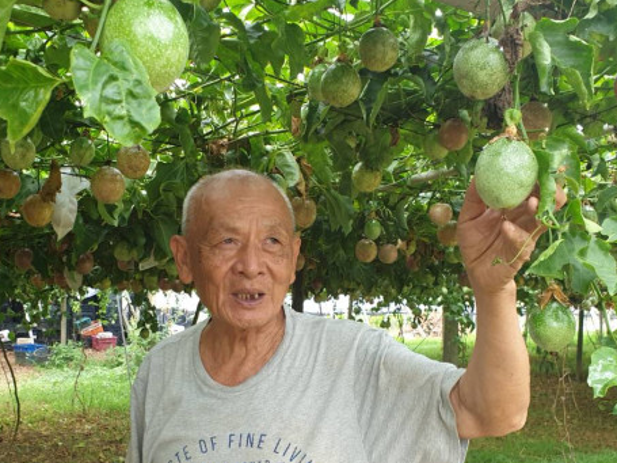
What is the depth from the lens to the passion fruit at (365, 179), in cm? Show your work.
Opposite edges: (362, 162), (362, 193)
True span parallel to the image plane: about 12.9 cm
Span in the image = 193 - 162 = 31 px
Focal length: about 700 px
Distance = focal length * true span / span in the image = 700 * 12.9 / 31 = 291.3 cm
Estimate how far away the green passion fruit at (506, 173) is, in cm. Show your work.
Opposite edges: (504, 136), (504, 210)
True span parallel to the image plane: about 11.3 cm
Span in the image = 210 - 136 = 74 px
Distance = focal length * true span / span in the image = 700 * 11.3 / 74 = 106.9 cm
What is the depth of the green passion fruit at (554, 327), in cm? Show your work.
Opposite edges: (552, 301), (552, 353)
True span parallel to the image plane: about 10.4 cm
Span in the image = 353 - 301 = 52 px
Distance = focal length * true span / span in the image = 700 * 10.4 / 52 = 140.0 cm
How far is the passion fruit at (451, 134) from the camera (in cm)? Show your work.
Opposite edges: (453, 118), (453, 151)
True span parallel to the image plane: about 10.9 cm
Span in the image = 151 - 118 = 33 px
Distance = focal length * true span / span in the image = 700 * 10.9 / 33 = 231.2 cm
